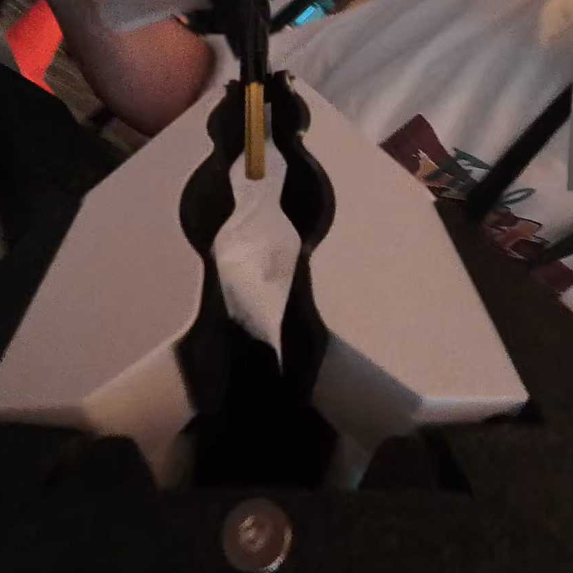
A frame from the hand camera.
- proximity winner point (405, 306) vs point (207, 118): point (405, 306)
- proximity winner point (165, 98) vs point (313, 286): point (313, 286)
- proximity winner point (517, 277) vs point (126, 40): point (517, 277)
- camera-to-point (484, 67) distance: 381 millimeters
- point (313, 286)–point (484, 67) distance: 368 millimeters
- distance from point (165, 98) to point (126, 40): 60 millimeters
